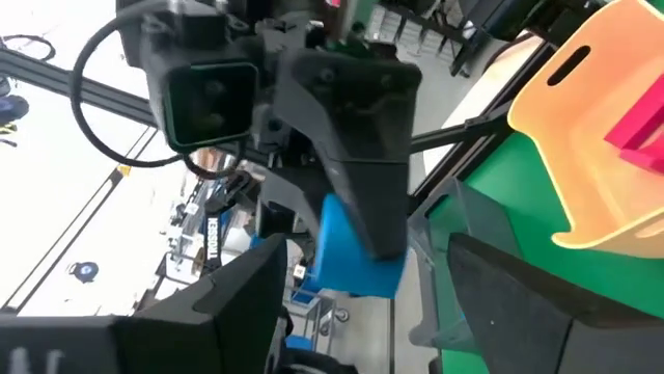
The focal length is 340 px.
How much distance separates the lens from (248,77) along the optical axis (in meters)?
0.157

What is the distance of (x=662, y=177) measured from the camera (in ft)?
0.900

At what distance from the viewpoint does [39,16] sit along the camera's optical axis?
8.286 feet

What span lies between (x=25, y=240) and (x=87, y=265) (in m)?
0.452

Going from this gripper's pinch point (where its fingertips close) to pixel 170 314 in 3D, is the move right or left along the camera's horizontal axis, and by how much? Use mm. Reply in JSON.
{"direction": "left", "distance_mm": 38}

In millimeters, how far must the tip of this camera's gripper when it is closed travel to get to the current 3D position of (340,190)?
23

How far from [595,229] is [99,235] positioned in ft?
10.658

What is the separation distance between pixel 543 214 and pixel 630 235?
0.165 metres

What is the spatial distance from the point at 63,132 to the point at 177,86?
10.895 ft

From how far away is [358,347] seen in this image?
7.554ft

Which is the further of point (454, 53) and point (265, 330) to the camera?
point (454, 53)

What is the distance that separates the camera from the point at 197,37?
14.5 centimetres

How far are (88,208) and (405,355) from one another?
2.637 metres

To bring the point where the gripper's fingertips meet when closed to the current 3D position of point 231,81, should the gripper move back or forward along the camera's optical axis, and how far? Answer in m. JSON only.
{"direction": "forward", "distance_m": 0.045}

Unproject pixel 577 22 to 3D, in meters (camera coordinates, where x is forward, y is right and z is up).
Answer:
(0.385, 0.284, 0.192)

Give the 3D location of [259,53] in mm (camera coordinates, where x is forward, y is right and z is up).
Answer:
(157, -35, 63)

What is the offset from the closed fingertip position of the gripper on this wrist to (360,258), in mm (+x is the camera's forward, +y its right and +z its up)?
(7, -1, -6)

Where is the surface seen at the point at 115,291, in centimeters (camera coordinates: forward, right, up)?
(271.2, -177.9, -84.9)

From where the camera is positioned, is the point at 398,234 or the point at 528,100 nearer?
the point at 398,234

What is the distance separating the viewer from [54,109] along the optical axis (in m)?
2.649

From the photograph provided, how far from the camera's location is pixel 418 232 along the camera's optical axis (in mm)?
532

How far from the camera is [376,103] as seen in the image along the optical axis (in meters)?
0.139

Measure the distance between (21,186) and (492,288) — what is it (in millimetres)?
3425

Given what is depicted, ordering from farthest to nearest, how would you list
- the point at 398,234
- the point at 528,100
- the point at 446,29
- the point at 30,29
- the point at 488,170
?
1. the point at 30,29
2. the point at 446,29
3. the point at 488,170
4. the point at 528,100
5. the point at 398,234

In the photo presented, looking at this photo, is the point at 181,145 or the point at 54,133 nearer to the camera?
the point at 181,145

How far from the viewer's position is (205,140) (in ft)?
0.539

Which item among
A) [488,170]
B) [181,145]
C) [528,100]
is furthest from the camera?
[488,170]
